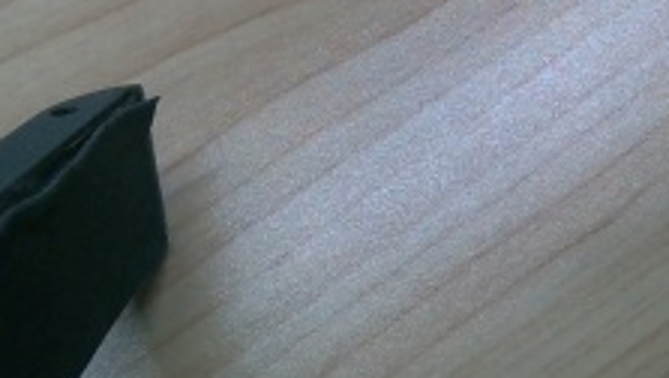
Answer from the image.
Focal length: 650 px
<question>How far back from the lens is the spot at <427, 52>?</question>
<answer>Roughly 105 millimeters</answer>
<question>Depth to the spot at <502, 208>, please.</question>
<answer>Roughly 96 millimeters</answer>
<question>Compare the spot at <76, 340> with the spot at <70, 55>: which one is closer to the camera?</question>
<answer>The spot at <76, 340></answer>
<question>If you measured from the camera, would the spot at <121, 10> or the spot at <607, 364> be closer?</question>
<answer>The spot at <607, 364></answer>
